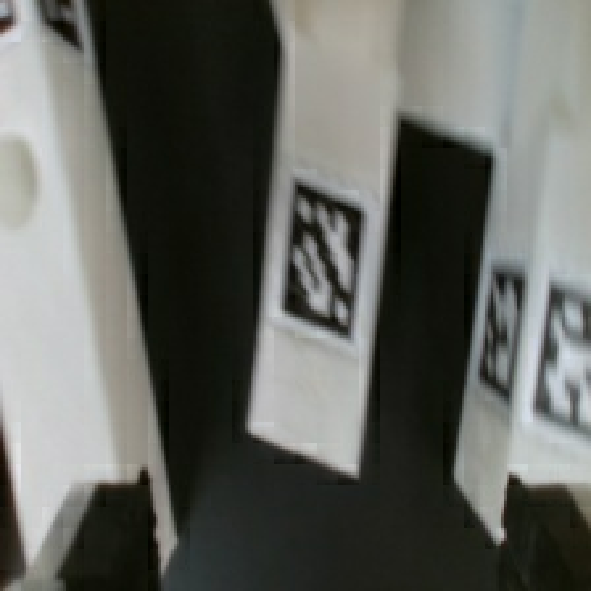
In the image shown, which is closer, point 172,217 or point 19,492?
point 19,492

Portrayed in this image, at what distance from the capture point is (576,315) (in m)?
0.106

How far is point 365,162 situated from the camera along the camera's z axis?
0.111 metres

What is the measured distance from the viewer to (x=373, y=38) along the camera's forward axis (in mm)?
110

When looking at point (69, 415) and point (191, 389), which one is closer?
point (69, 415)

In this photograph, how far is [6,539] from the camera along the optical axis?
15.0 cm

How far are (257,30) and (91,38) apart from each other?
5.7 cm

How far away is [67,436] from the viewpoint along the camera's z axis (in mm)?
117

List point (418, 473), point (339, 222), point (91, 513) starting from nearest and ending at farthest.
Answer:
point (91, 513)
point (339, 222)
point (418, 473)

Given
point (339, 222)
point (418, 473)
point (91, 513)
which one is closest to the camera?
point (91, 513)

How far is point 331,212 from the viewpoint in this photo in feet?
0.365

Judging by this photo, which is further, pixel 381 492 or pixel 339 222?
pixel 381 492

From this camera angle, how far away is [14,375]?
0.117 metres

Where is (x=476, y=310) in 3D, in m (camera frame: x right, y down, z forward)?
(0.058, 0.004, 0.138)

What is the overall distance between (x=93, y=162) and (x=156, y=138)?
2.1 cm

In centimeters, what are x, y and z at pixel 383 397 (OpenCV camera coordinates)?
(2.8, 2.0, 14.0)

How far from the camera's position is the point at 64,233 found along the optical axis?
0.380ft

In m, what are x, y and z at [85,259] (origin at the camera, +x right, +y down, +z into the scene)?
(-0.061, -0.005, 0.119)

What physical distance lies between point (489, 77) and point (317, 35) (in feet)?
0.204

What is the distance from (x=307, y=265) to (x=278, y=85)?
0.151 ft

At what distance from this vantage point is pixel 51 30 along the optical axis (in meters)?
0.121

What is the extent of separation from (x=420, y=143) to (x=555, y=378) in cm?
5.6

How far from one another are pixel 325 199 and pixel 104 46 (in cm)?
8.8
